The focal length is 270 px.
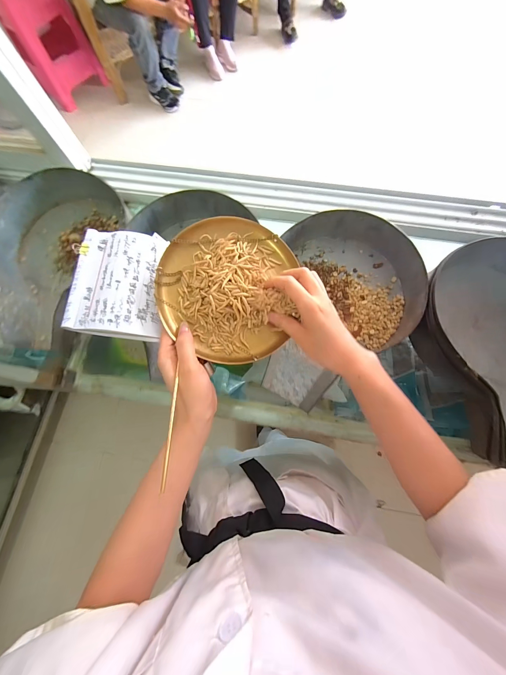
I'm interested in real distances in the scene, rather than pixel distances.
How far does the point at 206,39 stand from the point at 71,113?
3.492ft

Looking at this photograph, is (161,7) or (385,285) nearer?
(385,285)

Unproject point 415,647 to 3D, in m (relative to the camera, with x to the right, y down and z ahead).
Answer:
(0.103, 0.196, 0.167)

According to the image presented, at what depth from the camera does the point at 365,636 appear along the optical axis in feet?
0.584

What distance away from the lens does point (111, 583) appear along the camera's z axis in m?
0.263

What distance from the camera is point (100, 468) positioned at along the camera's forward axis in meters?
1.311

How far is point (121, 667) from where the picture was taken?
0.196 metres

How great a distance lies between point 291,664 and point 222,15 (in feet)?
9.500

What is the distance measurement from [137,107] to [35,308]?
210.2 cm

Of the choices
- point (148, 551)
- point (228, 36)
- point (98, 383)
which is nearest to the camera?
point (148, 551)

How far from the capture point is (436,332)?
40.6cm

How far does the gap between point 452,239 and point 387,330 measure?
22.4 centimetres

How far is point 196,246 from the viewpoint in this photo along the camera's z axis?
33.4cm

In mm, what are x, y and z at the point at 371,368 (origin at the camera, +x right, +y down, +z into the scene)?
(134, 35, 299)

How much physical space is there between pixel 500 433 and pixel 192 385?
1.364ft

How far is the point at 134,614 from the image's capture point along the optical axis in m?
0.240

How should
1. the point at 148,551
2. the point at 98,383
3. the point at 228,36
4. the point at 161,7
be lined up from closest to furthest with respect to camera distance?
the point at 148,551, the point at 98,383, the point at 161,7, the point at 228,36

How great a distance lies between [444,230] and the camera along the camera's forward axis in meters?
0.519

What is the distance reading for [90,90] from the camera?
179.0cm

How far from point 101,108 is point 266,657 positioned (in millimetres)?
2745

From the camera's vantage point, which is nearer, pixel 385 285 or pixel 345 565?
pixel 345 565

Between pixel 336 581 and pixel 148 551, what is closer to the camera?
pixel 336 581

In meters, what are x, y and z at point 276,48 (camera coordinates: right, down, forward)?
(0.172, -2.139, 1.965)
